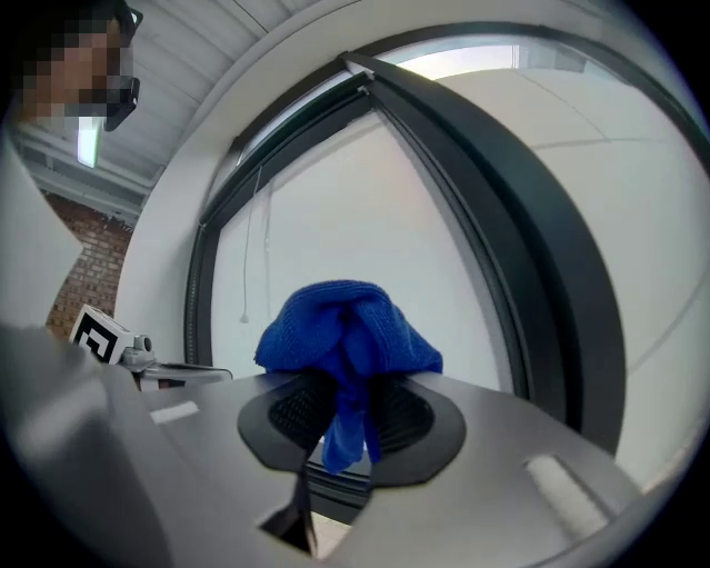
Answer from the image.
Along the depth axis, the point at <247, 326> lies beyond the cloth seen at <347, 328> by 30 centimeters.
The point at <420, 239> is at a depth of 23 centimeters.
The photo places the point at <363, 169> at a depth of 31 centimeters.
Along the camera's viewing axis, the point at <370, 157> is 31 centimeters out.
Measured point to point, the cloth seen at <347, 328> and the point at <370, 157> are 37 centimeters apart.
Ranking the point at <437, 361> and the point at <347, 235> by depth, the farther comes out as the point at <347, 235>.
